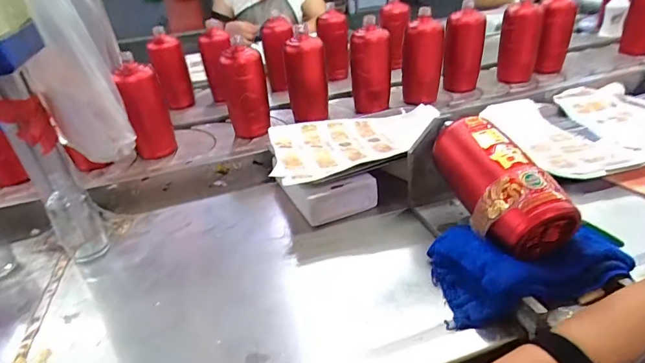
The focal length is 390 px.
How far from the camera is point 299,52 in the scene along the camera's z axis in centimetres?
77.6

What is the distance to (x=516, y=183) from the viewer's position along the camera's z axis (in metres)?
0.381

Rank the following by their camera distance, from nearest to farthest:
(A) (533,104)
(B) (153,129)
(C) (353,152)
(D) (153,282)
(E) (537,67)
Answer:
(D) (153,282) < (C) (353,152) < (B) (153,129) < (A) (533,104) < (E) (537,67)

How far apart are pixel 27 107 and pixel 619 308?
2.170ft

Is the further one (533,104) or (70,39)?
(533,104)

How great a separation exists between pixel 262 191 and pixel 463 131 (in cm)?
34.8

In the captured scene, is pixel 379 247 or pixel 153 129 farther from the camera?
pixel 153 129

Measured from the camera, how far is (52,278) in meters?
0.520

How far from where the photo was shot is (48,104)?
52.7cm

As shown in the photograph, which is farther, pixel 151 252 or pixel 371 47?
pixel 371 47

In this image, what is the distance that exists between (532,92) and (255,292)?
77.1 centimetres

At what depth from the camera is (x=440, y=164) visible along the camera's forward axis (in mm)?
511

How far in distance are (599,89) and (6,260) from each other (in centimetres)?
113.8

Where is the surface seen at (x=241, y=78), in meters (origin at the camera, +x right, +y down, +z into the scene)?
(-0.153, -0.194, 0.742)

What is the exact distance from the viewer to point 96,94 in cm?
46.3

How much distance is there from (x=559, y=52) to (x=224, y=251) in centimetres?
95.8

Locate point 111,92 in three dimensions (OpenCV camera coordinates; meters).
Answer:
(-0.261, -0.110, 0.485)

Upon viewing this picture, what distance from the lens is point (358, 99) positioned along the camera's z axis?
3.202ft

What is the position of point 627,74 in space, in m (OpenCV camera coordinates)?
(0.701, -0.247, 0.903)

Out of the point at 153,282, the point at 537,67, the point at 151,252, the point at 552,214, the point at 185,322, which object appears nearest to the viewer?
the point at 552,214

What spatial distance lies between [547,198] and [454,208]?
0.168 metres

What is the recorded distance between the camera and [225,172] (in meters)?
0.715

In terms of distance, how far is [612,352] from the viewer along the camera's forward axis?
0.292 meters
